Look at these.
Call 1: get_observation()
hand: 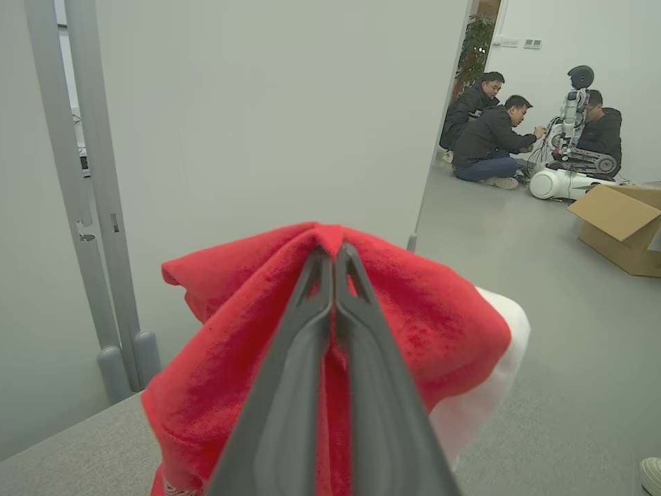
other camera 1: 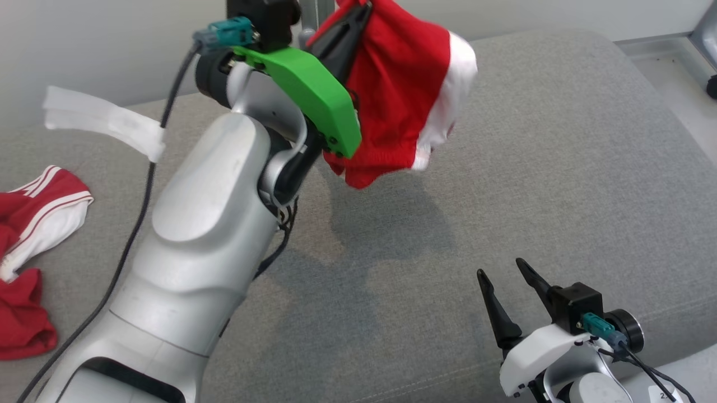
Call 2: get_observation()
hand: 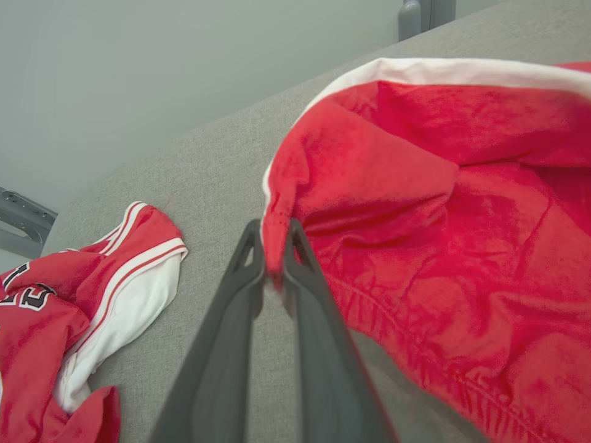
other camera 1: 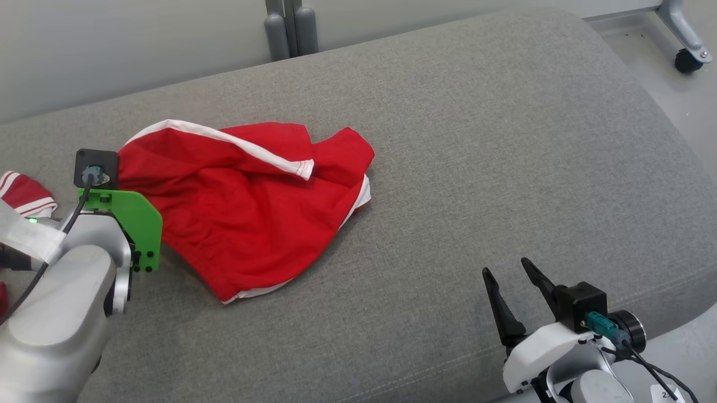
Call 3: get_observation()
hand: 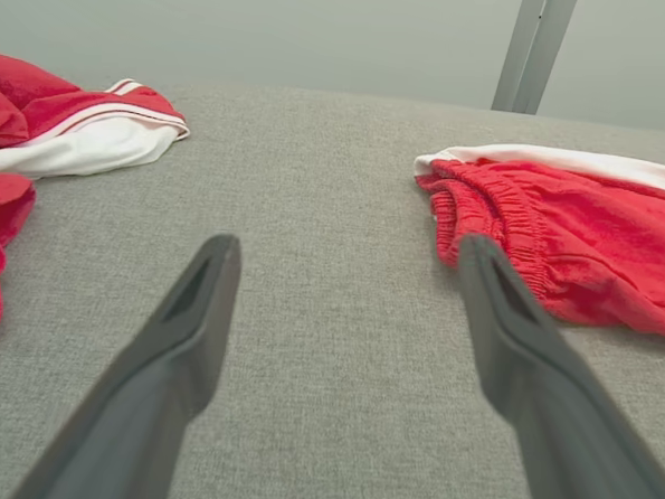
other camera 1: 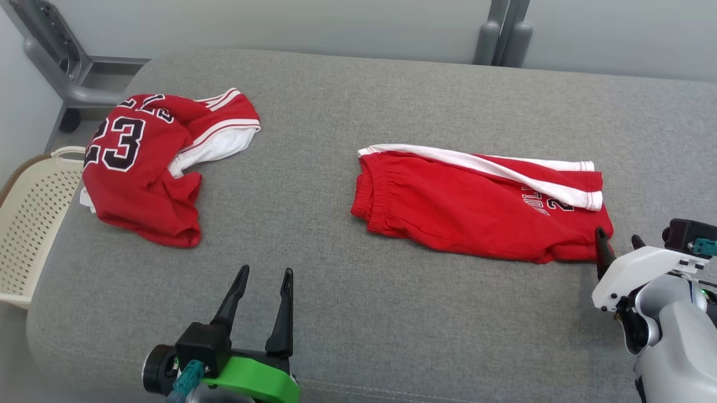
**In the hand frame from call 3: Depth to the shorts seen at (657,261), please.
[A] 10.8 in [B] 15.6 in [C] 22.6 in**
A

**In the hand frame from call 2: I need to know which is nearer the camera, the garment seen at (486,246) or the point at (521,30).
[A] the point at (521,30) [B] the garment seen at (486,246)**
B

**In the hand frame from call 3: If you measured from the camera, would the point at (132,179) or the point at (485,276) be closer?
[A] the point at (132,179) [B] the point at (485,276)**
B

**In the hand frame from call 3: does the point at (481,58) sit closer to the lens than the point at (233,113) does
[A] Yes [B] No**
B

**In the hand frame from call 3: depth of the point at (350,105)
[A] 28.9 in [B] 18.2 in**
B

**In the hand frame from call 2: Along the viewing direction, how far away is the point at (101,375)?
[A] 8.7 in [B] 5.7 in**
A

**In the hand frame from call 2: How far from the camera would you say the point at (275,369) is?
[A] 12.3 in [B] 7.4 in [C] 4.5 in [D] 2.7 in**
B

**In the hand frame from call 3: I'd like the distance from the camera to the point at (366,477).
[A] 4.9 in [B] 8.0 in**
B

